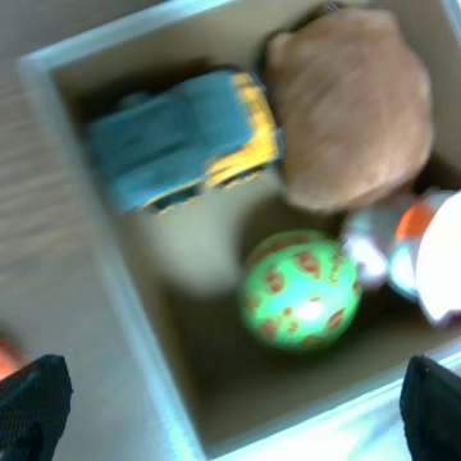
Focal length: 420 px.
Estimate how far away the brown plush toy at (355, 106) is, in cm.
19.5
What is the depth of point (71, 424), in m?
0.259
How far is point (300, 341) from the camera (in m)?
0.202
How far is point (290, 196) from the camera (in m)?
0.222
